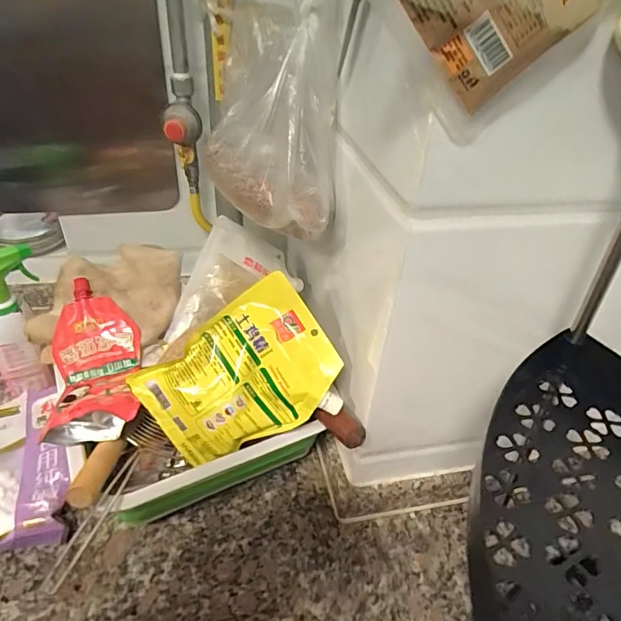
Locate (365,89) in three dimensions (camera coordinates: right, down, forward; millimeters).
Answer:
(54, -218, 453)

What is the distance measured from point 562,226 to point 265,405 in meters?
0.335

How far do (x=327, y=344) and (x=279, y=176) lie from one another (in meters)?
0.184

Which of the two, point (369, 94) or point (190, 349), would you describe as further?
point (190, 349)

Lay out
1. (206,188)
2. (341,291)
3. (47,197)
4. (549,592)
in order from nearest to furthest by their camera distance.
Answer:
1. (549,592)
2. (341,291)
3. (206,188)
4. (47,197)

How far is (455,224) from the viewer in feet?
1.167

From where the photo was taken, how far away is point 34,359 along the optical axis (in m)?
0.646

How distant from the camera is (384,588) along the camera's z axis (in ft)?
1.680

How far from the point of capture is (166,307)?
591mm

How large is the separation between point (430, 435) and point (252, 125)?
398 mm

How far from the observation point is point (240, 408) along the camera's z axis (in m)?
0.492

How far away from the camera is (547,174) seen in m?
0.366

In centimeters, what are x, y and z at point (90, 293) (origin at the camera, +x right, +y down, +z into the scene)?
(-27.7, -2.2, 57.7)

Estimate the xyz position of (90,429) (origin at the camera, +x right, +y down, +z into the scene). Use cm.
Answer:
(-23.7, 12.8, 49.5)

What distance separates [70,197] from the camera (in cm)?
102.2

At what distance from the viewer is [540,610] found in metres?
0.249

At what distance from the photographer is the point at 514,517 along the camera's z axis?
29.1 cm

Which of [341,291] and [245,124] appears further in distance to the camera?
[341,291]

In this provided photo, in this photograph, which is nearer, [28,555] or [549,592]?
[549,592]

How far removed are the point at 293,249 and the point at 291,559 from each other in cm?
52.8

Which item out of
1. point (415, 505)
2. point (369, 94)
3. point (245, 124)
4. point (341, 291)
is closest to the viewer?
point (369, 94)

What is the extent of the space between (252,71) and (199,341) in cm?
32.3

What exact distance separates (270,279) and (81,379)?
274mm
